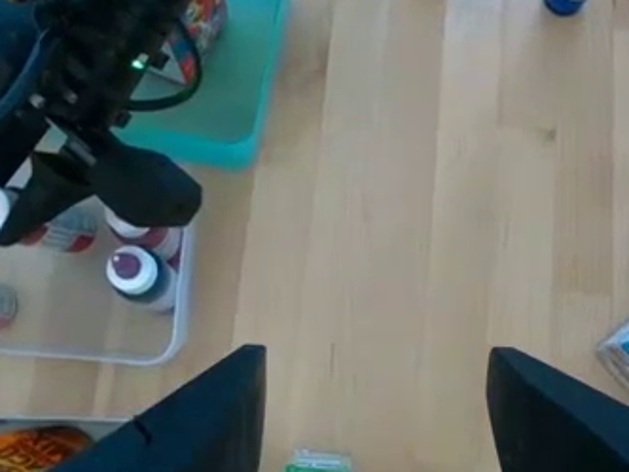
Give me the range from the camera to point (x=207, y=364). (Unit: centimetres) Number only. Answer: 44.6
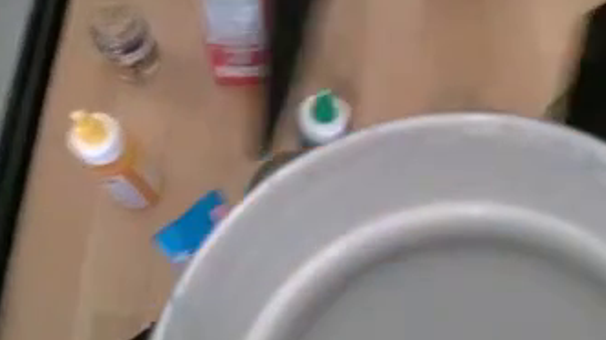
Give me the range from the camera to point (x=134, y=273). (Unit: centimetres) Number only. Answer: 41.2
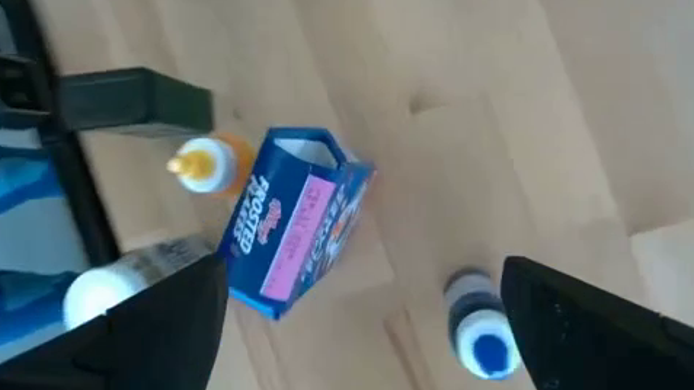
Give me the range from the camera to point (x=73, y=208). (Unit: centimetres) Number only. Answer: 34.9
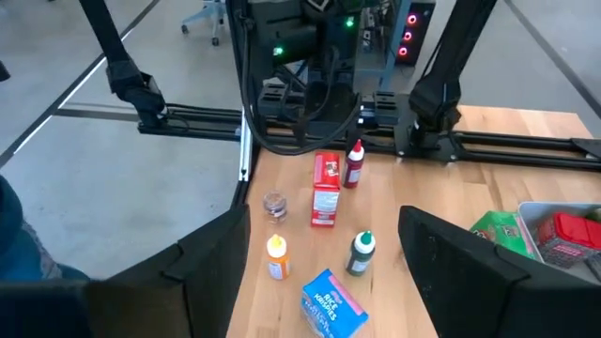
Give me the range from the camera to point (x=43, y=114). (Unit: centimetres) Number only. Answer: 202.4
